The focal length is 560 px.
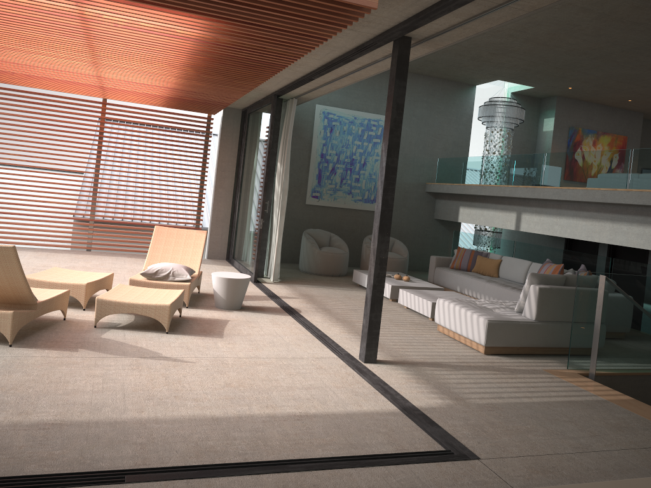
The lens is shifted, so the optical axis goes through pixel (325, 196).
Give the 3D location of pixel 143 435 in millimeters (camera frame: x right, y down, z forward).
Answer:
(-1039, 1362, 3204)

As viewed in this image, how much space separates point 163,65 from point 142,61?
0.79ft

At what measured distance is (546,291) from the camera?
594 centimetres

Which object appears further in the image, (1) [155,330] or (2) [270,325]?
(2) [270,325]

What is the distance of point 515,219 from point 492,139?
3.07 metres

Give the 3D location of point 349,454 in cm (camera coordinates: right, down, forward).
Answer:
(14, 149, 325)

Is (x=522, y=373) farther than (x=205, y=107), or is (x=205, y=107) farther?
(x=205, y=107)

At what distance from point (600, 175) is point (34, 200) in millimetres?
9273

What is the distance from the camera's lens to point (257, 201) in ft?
29.6

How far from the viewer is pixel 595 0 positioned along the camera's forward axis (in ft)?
23.6

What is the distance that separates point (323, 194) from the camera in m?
11.6

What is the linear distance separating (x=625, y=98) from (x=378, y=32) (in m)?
9.70

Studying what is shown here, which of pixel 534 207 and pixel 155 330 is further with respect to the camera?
pixel 534 207

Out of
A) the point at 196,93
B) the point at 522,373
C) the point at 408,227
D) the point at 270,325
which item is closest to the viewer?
the point at 522,373

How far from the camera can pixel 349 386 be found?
14.5 ft

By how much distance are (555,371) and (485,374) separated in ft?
2.86

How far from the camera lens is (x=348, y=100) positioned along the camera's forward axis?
11.7 m

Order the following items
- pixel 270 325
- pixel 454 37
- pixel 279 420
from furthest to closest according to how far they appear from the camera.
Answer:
1. pixel 270 325
2. pixel 454 37
3. pixel 279 420

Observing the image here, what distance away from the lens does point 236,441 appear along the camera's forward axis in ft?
10.7

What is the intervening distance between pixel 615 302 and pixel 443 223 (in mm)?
6901

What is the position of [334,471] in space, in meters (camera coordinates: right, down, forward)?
(0.05, 1.46, 2.98)

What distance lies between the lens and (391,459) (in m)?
3.19

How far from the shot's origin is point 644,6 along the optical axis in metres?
7.20
